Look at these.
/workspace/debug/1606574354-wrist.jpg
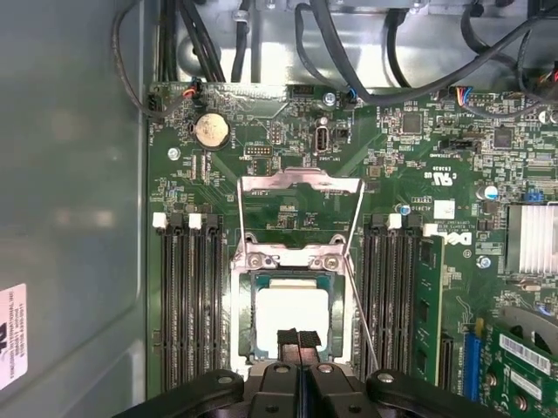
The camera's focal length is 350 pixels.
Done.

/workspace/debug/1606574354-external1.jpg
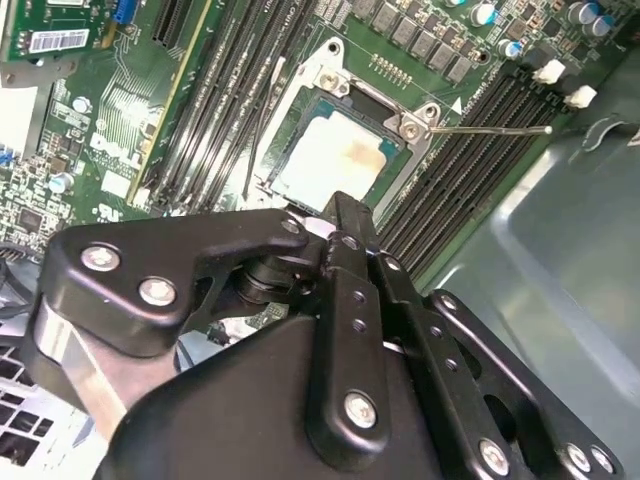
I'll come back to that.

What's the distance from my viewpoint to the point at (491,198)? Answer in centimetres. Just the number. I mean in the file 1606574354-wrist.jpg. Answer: 20.9
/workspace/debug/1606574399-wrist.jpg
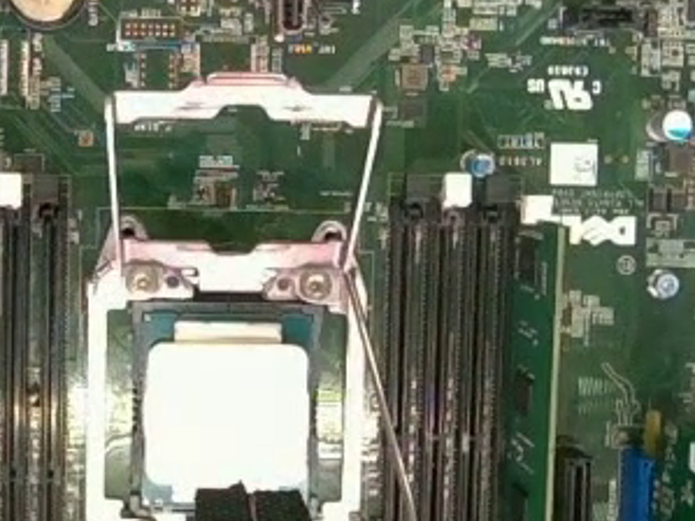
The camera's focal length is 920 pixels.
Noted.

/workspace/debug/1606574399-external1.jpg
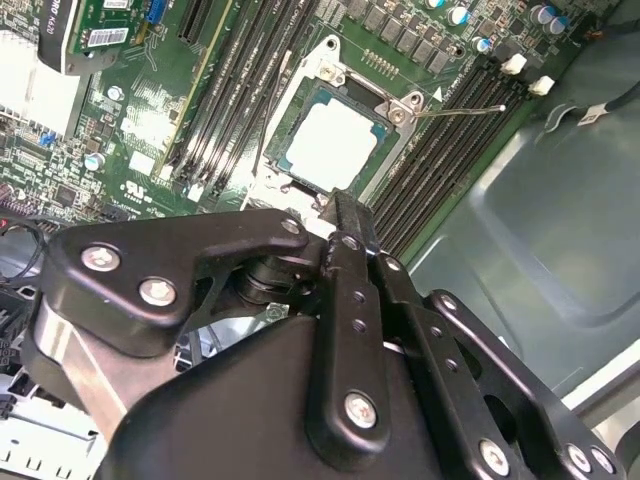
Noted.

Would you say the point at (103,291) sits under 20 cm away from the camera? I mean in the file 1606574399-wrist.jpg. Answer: no
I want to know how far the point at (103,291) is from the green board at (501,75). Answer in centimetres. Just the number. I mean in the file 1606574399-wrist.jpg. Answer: 12.5
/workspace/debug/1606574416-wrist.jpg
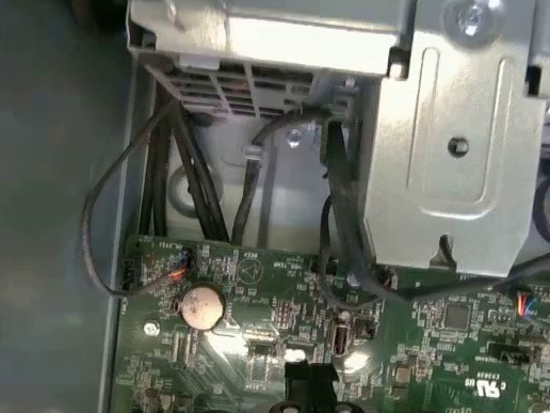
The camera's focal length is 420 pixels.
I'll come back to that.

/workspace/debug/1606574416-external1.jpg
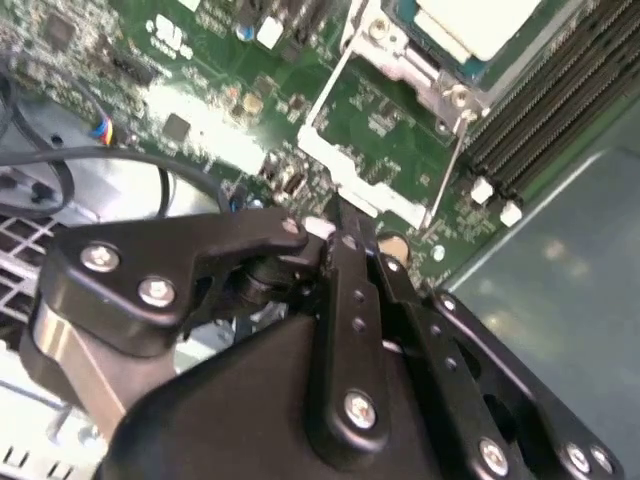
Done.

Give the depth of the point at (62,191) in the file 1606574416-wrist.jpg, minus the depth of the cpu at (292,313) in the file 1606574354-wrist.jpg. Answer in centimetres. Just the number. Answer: -6.6
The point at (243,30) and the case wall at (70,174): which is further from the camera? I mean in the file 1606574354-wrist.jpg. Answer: point at (243,30)
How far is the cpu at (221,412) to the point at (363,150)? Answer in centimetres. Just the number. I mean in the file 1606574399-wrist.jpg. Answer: 8.2
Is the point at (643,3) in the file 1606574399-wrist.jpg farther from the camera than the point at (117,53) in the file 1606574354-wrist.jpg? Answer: yes
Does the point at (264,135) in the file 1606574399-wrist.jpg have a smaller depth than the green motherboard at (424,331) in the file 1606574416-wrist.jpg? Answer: no
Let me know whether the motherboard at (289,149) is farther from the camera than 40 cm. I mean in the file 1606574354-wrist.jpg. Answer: no
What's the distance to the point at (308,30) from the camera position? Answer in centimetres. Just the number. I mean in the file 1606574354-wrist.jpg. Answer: 22.6
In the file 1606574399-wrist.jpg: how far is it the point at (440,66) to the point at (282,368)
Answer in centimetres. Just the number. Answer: 9.3
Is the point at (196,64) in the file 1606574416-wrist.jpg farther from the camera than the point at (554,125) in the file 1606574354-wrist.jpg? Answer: no
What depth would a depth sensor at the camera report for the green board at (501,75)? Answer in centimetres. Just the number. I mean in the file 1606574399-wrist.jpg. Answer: 26.0
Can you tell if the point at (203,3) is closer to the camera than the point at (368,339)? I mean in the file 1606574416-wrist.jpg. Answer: yes
